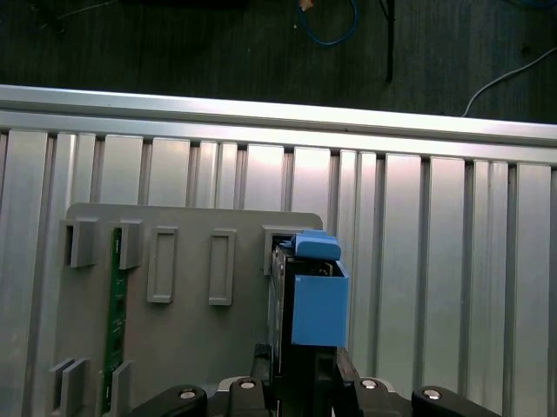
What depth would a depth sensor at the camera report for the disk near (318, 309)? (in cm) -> 12.6 cm.
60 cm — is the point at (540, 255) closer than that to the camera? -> Yes.
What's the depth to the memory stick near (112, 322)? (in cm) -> 24.8 cm.
